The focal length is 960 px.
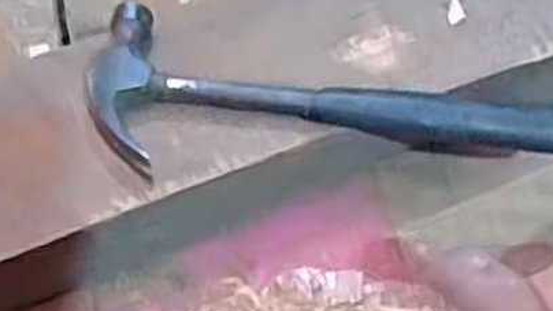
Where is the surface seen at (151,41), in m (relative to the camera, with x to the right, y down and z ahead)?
(-0.087, -0.079, 0.664)

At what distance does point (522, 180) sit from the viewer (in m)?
0.726

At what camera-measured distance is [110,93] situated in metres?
0.617

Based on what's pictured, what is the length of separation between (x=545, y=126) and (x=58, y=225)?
0.313 metres

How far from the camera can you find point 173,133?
0.620 metres

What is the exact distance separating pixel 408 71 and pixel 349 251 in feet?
0.442

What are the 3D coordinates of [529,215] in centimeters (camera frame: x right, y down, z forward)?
(18.2, 4.4, 71.0)

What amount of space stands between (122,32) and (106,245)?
0.508 feet

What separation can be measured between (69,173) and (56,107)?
0.052 metres

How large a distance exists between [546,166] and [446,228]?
9.5cm

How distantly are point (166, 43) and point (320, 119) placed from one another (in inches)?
4.97

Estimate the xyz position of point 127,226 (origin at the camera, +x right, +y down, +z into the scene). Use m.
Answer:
(-0.108, 0.052, 0.694)

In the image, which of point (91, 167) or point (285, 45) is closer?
point (91, 167)

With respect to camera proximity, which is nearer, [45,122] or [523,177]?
[45,122]

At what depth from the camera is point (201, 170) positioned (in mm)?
618

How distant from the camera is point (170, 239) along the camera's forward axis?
69.3cm

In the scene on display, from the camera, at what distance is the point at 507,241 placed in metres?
0.697

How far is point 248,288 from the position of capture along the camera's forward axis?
2.215ft

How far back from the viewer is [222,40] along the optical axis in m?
0.678

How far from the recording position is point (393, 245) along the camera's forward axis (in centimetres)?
69.8

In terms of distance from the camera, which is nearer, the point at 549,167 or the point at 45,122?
the point at 45,122
